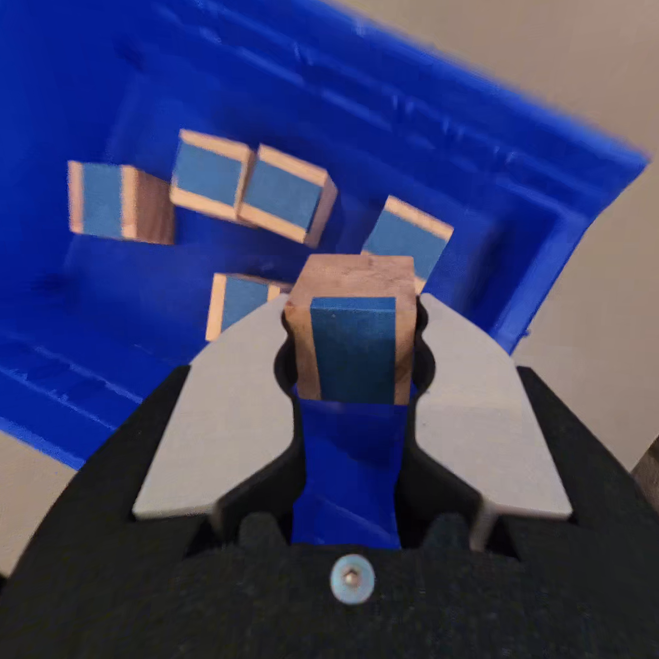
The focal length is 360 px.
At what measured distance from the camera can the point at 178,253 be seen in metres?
0.255

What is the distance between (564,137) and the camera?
120mm

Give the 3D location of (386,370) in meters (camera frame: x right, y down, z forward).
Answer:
(0.019, 0.013, 0.117)

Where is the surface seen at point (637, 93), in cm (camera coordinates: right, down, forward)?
(17.9, -13.7, 19.5)

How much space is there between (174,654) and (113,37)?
11.13 inches

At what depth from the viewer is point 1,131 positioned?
0.198 m

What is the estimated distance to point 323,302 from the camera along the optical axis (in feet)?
0.362

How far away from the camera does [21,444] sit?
0.299 meters

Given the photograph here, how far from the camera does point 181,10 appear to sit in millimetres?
172

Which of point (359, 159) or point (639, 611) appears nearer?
point (639, 611)

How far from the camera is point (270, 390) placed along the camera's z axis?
86 millimetres

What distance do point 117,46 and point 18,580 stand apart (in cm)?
26.6

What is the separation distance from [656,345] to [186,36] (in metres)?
0.324

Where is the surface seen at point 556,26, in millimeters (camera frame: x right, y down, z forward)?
(132, -175, 198)

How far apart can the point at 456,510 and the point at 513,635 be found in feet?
0.074

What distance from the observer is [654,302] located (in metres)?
0.209

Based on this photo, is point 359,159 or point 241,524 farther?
point 359,159

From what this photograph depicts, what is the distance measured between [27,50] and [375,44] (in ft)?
0.570

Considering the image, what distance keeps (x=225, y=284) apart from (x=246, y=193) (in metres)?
0.051

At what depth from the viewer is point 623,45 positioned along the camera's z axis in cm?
19.3
